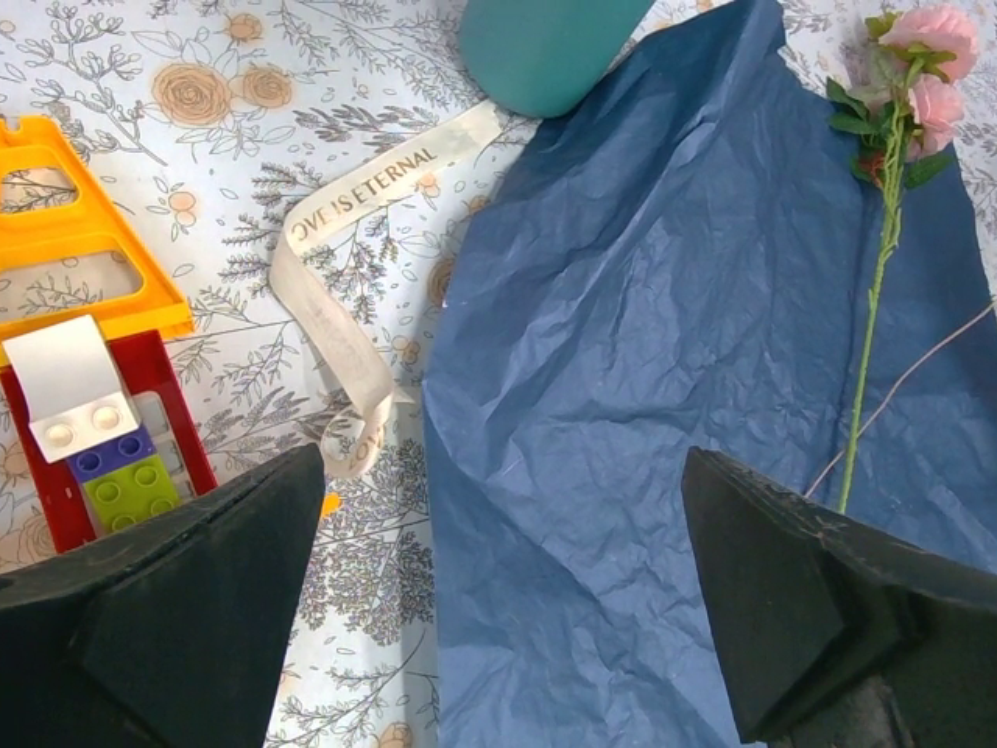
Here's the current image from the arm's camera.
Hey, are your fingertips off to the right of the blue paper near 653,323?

nope

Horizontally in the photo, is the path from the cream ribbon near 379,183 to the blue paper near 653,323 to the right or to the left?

right

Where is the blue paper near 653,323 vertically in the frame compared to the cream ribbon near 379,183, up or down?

down

